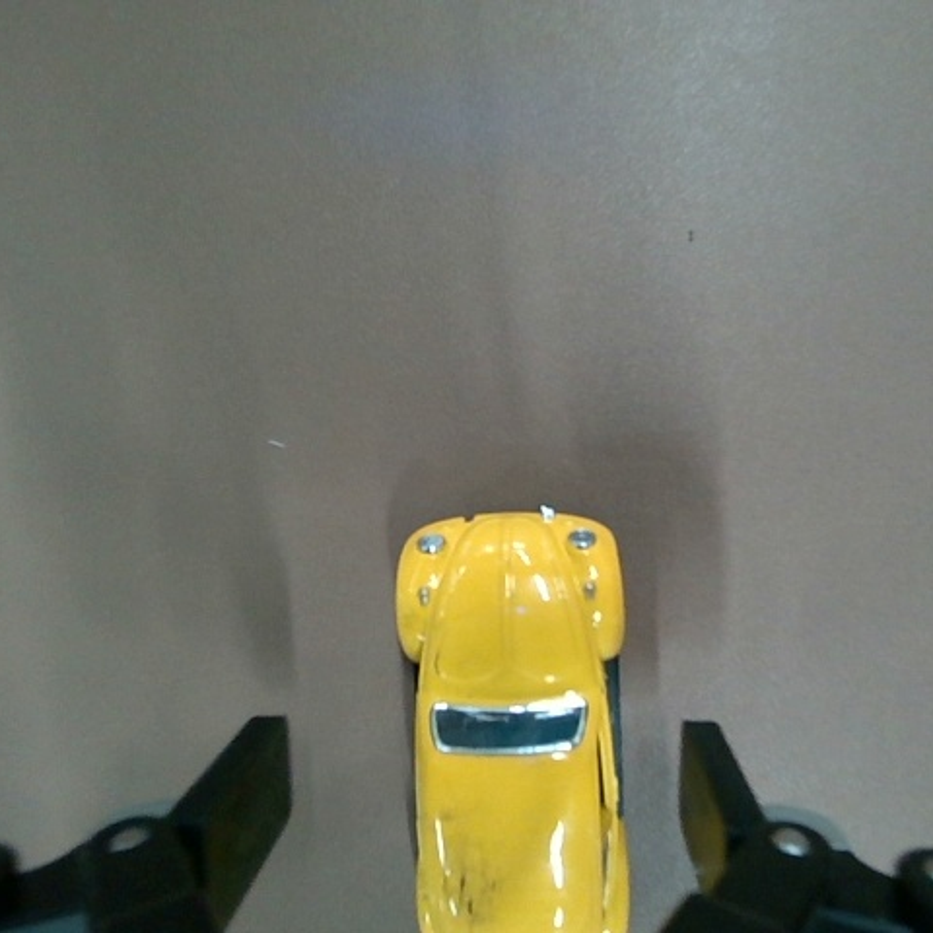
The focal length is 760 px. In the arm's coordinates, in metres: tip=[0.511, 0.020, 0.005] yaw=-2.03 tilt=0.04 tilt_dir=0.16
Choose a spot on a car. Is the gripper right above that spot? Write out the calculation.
Car: at (510, 720)
Going straight down, the gripper lands at: (491, 743)
Offset right in the image ≈ 0.005 m
Offset up in the image ≈ 0.016 m
Image right, in the arm's axes = (cos(yaw), sin(yaw)) = (cos(-2.03), sin(-2.03)) = (-0.443, -0.896)
Image up, in the arm's axes = (-sin(yaw), cos(yaw)) = (0.896, -0.443)
Move = offset right * image right + offset up * image up = 0.005 * (-0.443, -0.896) + 0.016 * (0.896, -0.443) = (0.012, -0.012) m
Goal = tip + move = (0.511, 0.020) + (0.012, -0.012) = (0.523, 0.008) m
Distance to move = sqrt(0.012^2 + (-0.012)^2) = 0.017 m
Lined up (within 0.02 m)? 0.017 < 0.02, so yes
